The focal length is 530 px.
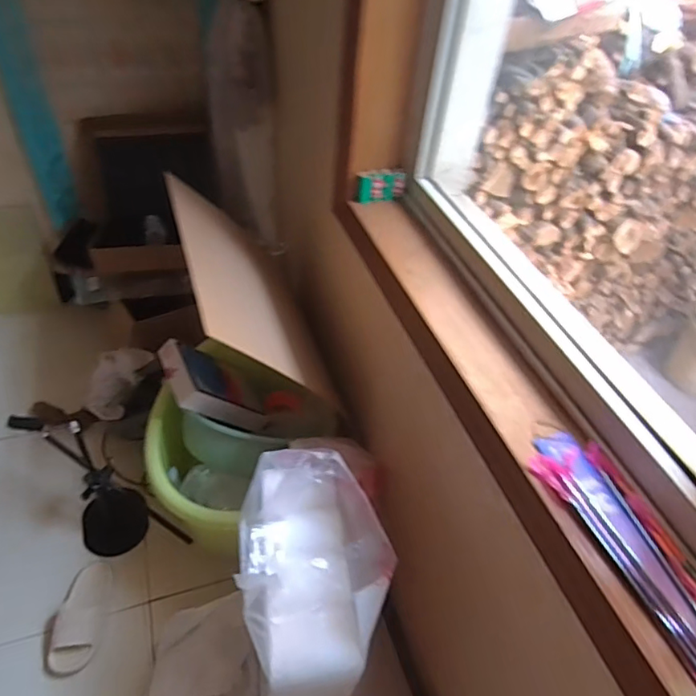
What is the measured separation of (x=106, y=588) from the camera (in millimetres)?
1340

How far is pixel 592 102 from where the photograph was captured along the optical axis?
1.675 metres

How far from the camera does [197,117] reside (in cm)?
176.4

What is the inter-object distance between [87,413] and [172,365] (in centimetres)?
54.3

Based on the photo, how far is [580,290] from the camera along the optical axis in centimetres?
225.2

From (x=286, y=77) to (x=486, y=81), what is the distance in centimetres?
68.9

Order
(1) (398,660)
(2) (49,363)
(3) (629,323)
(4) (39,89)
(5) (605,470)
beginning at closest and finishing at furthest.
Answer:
(5) (605,470)
(1) (398,660)
(4) (39,89)
(2) (49,363)
(3) (629,323)

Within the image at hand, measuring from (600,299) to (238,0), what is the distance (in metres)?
1.860

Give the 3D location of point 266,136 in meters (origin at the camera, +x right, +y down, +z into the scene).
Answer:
(-0.247, -0.643, 1.622)

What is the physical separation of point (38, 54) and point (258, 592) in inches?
65.38

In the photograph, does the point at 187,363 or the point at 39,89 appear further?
the point at 39,89

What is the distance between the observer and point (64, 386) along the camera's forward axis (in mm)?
1998

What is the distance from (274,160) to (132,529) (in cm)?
114.3

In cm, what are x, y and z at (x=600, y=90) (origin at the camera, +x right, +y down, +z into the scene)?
(79.4, -80.9, 166.3)

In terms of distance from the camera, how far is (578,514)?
60.6 centimetres

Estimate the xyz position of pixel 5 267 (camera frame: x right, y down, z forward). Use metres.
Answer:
(-1.196, -0.280, 1.868)

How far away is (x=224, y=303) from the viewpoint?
99.2 cm

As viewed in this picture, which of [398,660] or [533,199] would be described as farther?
[533,199]

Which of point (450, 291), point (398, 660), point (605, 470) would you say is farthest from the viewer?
point (398, 660)

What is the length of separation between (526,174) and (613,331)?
115.0 centimetres

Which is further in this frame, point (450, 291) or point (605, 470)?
point (450, 291)

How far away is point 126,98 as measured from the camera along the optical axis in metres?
1.688

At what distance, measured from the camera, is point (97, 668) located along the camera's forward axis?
4.063ft
